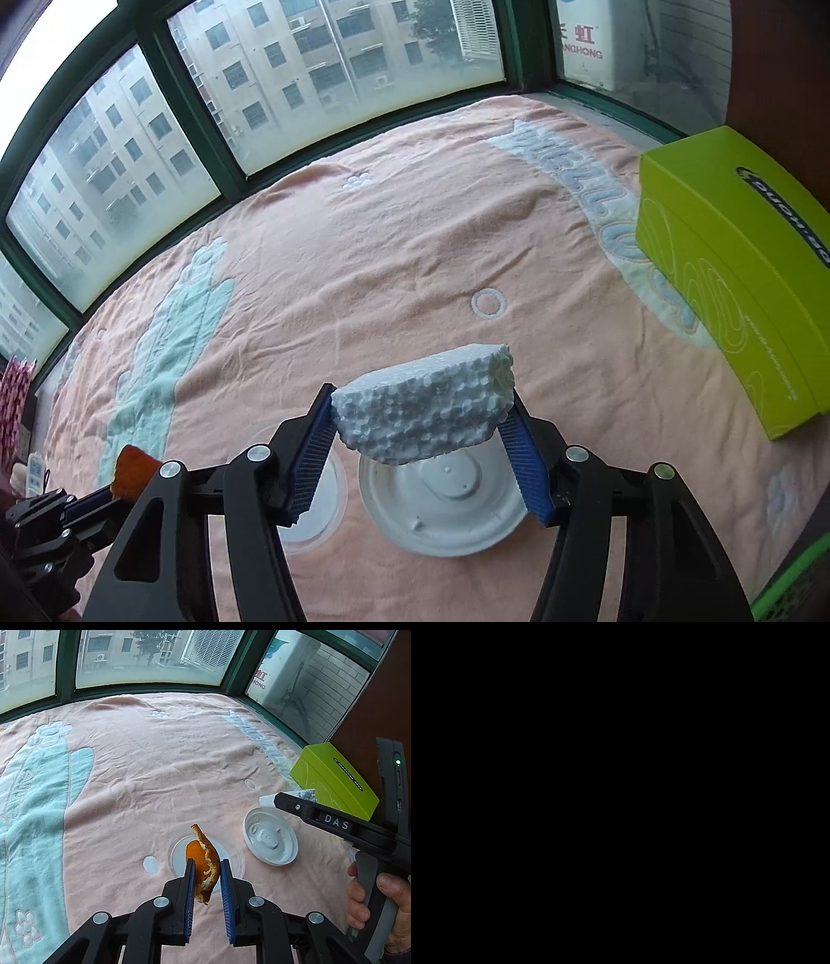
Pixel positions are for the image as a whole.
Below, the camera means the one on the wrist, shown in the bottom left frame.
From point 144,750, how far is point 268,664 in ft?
2.851

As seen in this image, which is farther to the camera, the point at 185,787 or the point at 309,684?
the point at 309,684

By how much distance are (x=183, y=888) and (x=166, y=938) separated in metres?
0.028

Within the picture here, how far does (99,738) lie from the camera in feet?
1.033

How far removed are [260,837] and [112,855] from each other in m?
0.195

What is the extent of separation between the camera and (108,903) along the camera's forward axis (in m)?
0.158

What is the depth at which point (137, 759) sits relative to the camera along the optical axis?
0.306 metres

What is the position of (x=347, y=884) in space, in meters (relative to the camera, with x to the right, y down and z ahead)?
(0.263, 0.154, 0.266)

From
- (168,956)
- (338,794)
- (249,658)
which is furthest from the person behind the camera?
(249,658)

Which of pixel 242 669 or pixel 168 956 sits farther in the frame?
pixel 242 669

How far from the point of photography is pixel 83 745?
29.0 centimetres

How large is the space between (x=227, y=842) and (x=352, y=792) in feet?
0.936

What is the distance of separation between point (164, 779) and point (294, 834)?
0.218 meters

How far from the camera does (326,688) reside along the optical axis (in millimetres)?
879

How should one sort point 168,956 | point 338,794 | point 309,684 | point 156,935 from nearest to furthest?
point 156,935
point 168,956
point 338,794
point 309,684

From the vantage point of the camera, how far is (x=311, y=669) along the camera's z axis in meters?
0.877

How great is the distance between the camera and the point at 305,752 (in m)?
0.383

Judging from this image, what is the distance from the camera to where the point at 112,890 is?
0.169m

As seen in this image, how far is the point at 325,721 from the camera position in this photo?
3.162 feet

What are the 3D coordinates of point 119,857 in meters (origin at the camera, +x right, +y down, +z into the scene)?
(-0.096, 0.065, 0.194)

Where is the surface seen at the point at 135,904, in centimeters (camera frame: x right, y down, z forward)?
(-7.1, 10.6, 16.7)

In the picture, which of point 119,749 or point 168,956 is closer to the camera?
point 168,956

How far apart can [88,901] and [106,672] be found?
554 millimetres
